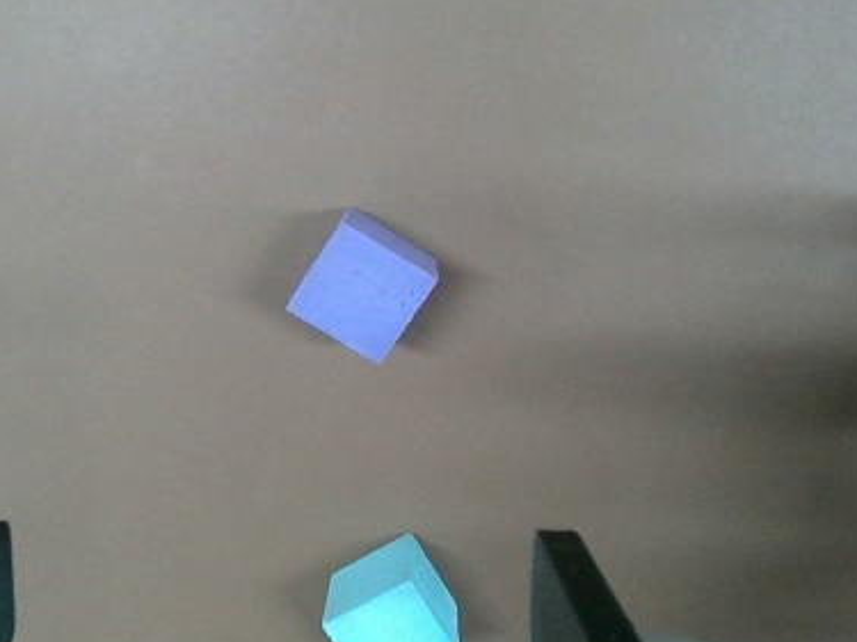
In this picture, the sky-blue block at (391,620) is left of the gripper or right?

Right.

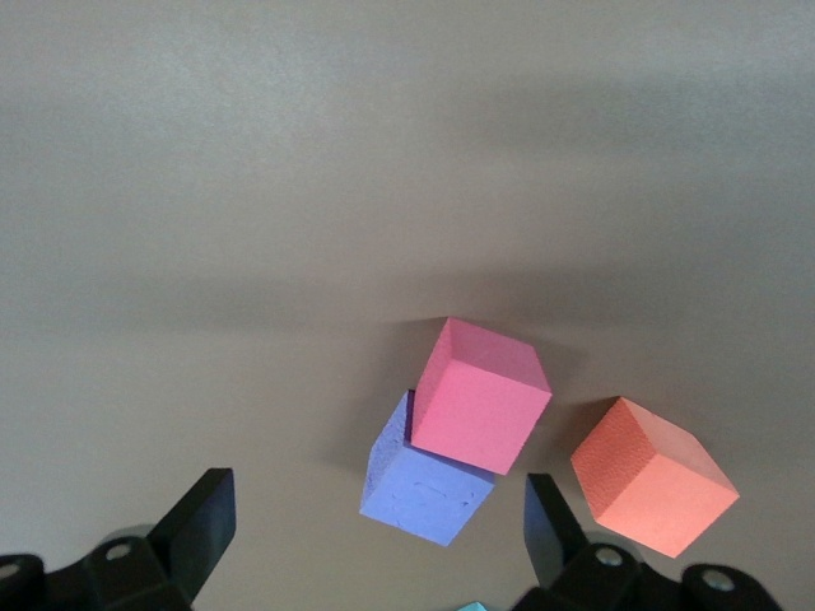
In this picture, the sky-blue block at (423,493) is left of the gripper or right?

Right.

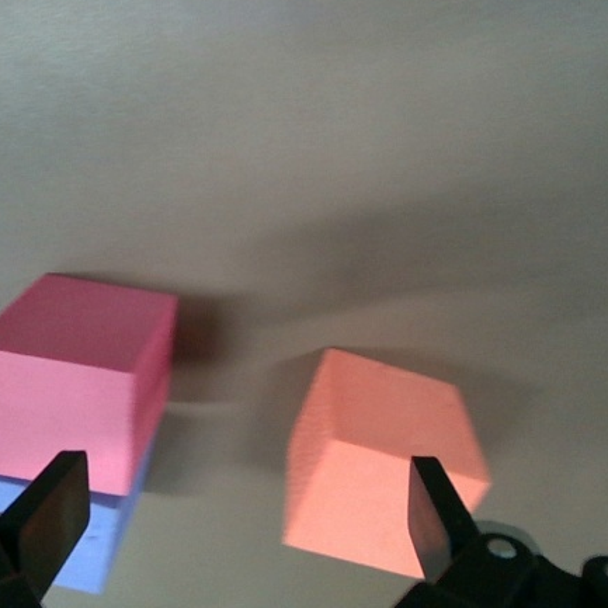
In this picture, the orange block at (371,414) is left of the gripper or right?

Right.

